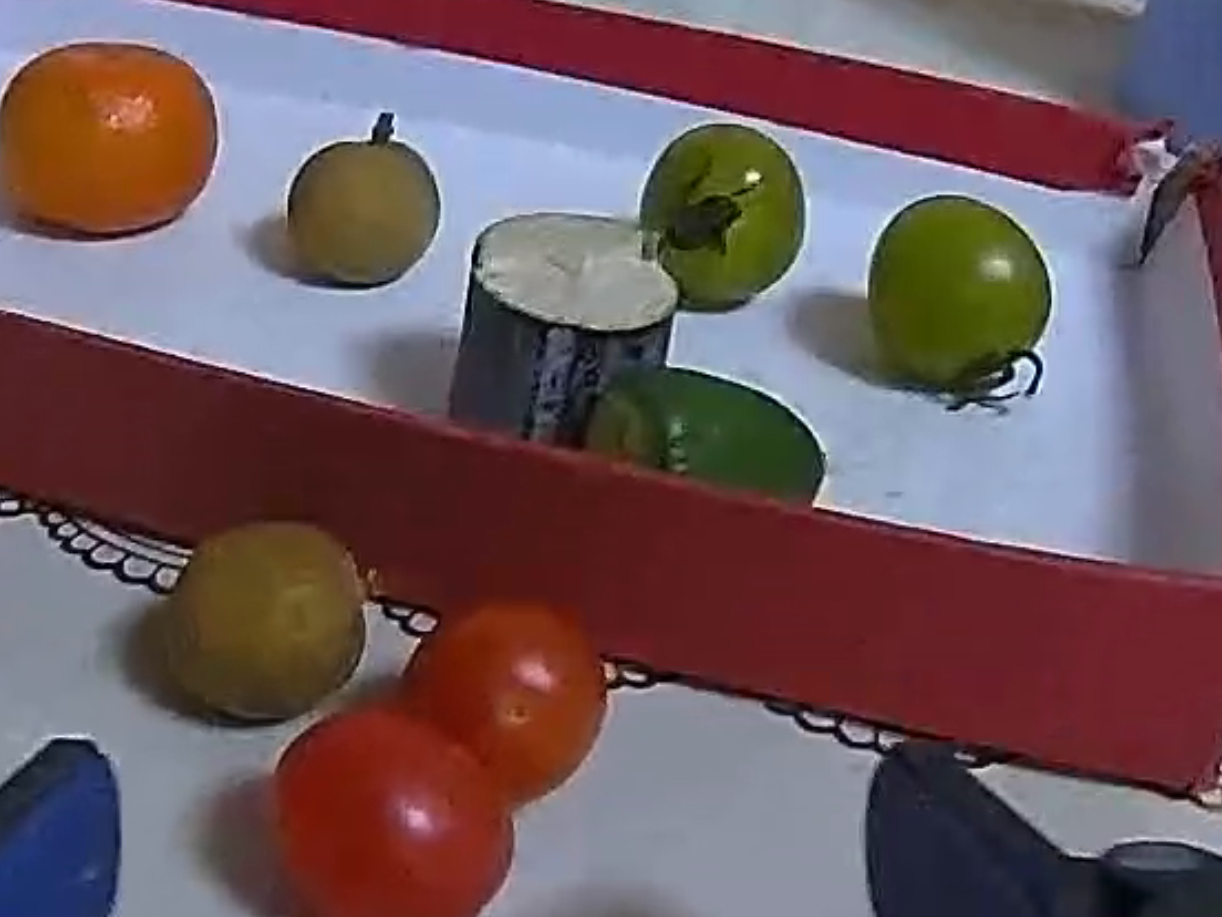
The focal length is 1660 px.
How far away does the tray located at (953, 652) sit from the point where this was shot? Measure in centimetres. Around 21 centimetres
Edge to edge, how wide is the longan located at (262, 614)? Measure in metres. Around 0.03 metres
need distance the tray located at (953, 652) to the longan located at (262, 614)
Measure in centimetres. Around 9 centimetres
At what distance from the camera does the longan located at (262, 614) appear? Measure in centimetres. Around 20 centimetres
